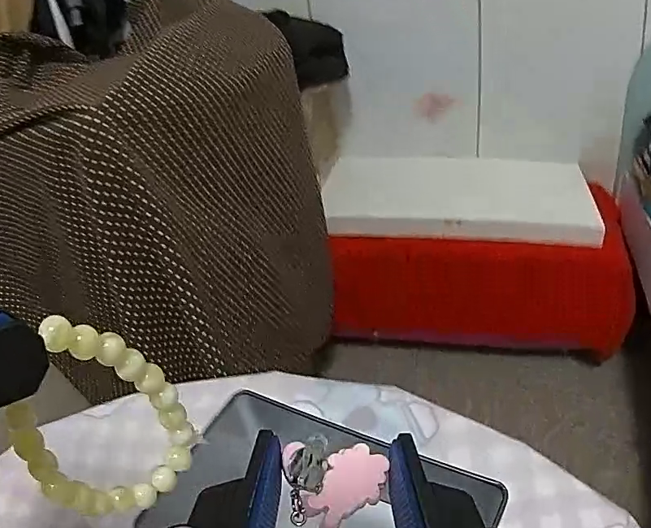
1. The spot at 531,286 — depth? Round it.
101cm
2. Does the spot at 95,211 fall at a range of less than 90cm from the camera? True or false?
True
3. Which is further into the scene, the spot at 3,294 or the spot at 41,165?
The spot at 3,294
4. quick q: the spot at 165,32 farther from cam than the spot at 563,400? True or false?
False
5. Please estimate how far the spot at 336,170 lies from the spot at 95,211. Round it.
78cm
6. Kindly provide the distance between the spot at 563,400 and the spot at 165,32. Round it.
111cm
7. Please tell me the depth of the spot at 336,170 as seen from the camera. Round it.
126cm
